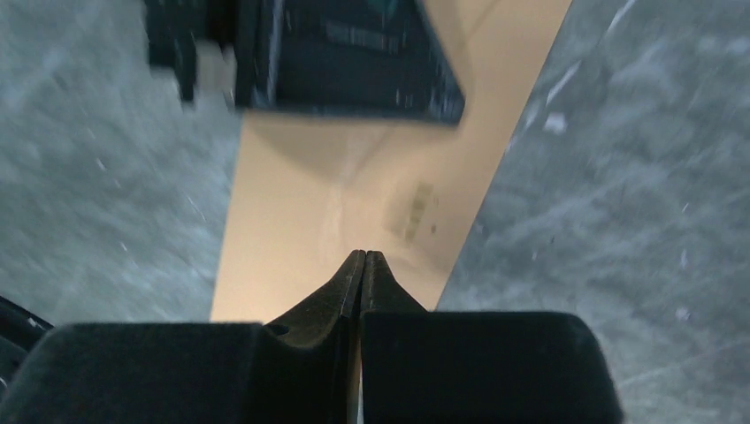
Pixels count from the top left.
lateral move to align with the envelope - left 0.8 centimetres
TCP approach distance the envelope - 3.7 centimetres
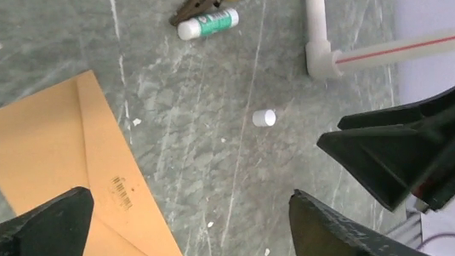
lateral move to align with the white glue stick at (208,24) - right 0.8 centimetres
TCP approach distance the small white cylinder at (264,116) - 23.1 centimetres
